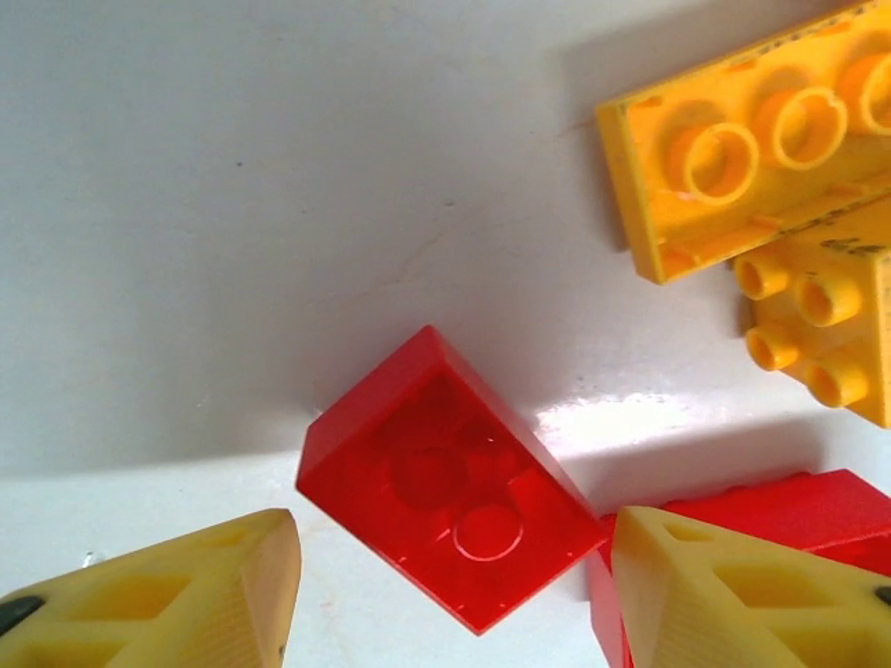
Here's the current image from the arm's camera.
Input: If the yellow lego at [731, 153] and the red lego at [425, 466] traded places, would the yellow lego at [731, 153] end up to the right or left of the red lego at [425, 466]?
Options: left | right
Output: left
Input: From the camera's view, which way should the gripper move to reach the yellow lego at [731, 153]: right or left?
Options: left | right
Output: right
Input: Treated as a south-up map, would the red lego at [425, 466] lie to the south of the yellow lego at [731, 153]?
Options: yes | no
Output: no
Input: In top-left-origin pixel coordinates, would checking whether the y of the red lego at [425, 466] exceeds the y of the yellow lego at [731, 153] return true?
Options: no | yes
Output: yes
